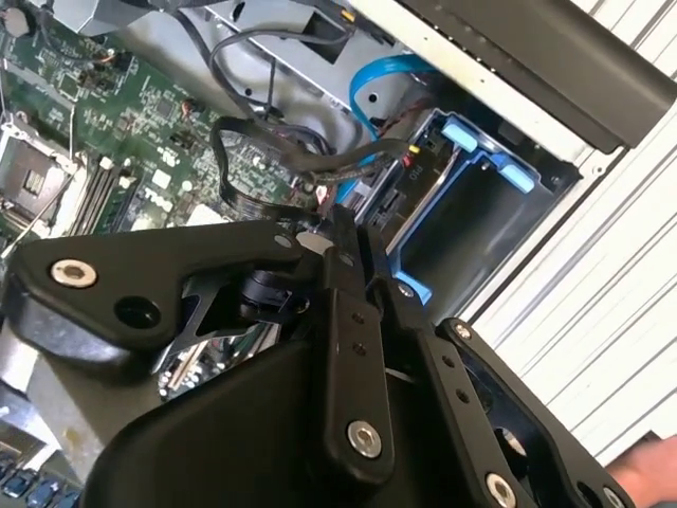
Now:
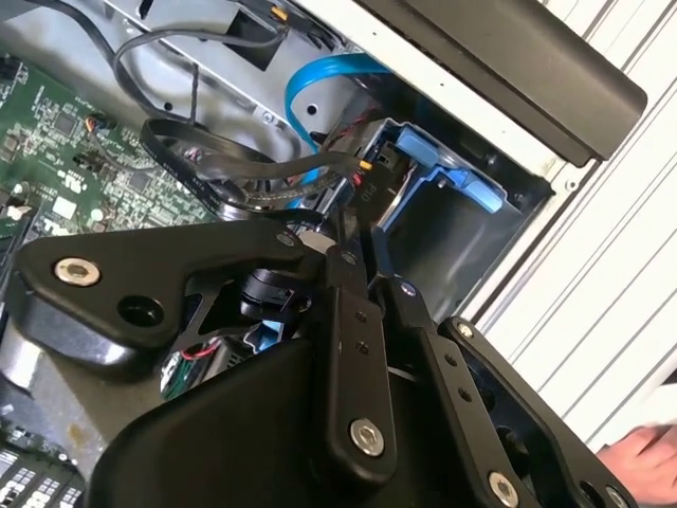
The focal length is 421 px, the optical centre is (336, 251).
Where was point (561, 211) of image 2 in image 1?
[587, 193]
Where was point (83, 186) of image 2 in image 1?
[176, 161]
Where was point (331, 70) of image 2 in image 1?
[389, 68]
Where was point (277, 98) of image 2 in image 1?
[343, 89]
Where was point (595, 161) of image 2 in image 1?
[622, 149]
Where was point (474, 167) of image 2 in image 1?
[511, 152]
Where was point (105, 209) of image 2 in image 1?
[193, 180]
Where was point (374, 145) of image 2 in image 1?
[425, 131]
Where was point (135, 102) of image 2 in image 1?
[222, 88]
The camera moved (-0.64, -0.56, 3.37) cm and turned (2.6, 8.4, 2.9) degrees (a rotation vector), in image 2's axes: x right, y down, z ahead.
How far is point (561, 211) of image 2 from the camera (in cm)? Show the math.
Match in image 1: (587, 193)
Lens distortion: small
With the camera's turn undone = (587, 193) rotated by (-2.6, -8.4, -2.9) degrees = (506, 206)
Parallax in x = 506 - 561 = -55 px
Pixels from centre = 506 - 336 = 170 px
Depth = (focal length × move right - pixels from centre × move ahead) / parallax = (421 × (-0.64) - 170 × 3.37) / (-55) = (-269.44 - 572.9) / (-55) = -842.34 / (-55) = 15.3 cm
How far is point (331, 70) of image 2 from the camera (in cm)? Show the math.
Match in image 1: (389, 68)
Lens distortion: small
With the camera's turn undone = (389, 68) rotated by (-2.6, -8.4, -2.9) degrees = (318, 90)
Parallax in y = 90 - 70 = 20 px
Pixels from centre = 90 - 251 = -161 px
Depth = (focal length × move down - pixels from centre × move ahead) / parallax = (421 × (-0.56) - (-161) × 3.37) / 20 = (-235.76 - (-542.57)) / 20 = 306.81 / 20 = 15.3 cm
